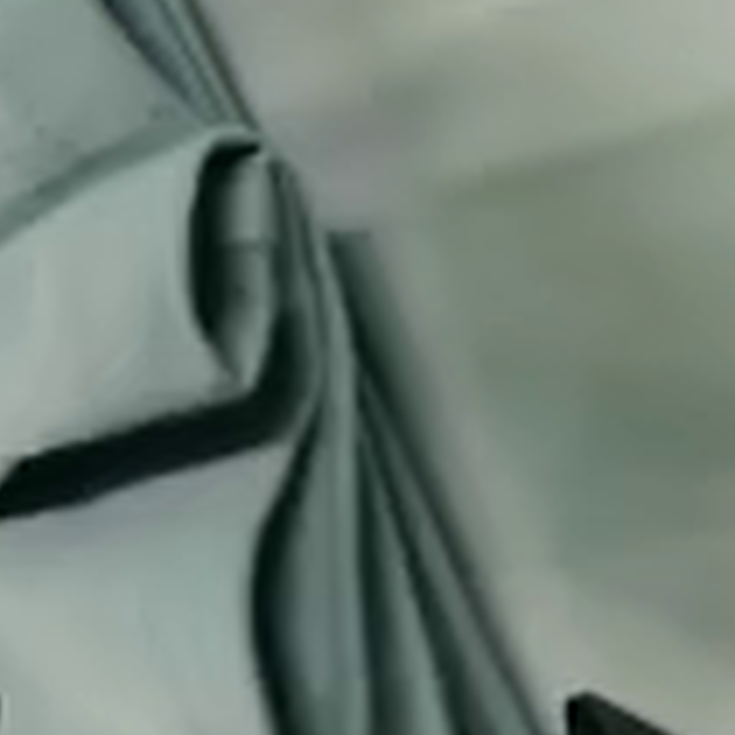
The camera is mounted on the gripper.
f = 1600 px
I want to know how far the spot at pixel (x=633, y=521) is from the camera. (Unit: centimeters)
17.9 centimeters
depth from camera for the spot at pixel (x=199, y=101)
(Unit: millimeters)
190 millimeters
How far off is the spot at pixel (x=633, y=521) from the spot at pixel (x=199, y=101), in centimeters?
7.0 centimeters
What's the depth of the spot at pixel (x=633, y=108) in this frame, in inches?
6.4 inches
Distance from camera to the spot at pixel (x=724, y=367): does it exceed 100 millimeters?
yes
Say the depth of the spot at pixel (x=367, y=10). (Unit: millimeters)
174 millimeters
